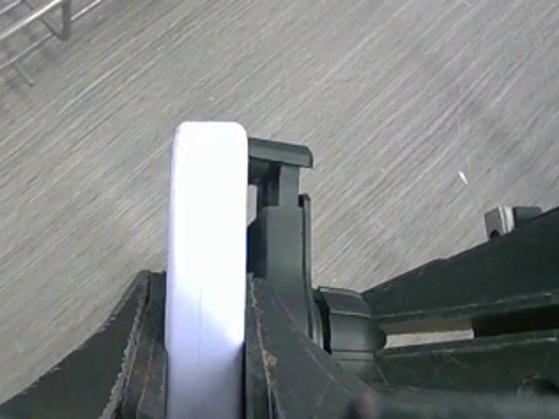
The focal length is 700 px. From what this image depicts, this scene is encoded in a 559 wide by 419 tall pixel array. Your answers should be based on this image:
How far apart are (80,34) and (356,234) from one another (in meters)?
0.197

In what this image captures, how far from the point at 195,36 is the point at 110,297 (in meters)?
0.164

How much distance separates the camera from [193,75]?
15.99 inches

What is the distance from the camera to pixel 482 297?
0.179 m

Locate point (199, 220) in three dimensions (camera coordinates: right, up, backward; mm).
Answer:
(-13, -2, -112)

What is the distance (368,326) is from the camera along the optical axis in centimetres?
18.1

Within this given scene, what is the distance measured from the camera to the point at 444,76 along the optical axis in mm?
458

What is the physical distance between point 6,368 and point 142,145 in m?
0.139

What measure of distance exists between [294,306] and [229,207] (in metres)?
0.054

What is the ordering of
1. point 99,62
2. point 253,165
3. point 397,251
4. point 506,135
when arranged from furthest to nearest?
point 506,135, point 397,251, point 99,62, point 253,165

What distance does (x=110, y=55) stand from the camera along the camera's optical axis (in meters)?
0.393

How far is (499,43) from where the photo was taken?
18.84 inches

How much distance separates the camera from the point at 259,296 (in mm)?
128

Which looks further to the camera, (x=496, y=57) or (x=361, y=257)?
(x=496, y=57)

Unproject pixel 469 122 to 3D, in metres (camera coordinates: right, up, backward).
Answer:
(0.120, 0.055, -0.455)

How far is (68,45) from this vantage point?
0.387 metres

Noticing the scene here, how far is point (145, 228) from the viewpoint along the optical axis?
37.4 centimetres

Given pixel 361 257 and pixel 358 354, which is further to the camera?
pixel 361 257

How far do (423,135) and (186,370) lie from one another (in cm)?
35.8

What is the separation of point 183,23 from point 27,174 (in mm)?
130

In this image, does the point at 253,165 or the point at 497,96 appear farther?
the point at 497,96

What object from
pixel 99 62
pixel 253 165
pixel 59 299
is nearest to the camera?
pixel 253 165

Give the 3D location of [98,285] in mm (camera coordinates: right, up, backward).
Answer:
(-95, -40, -359)
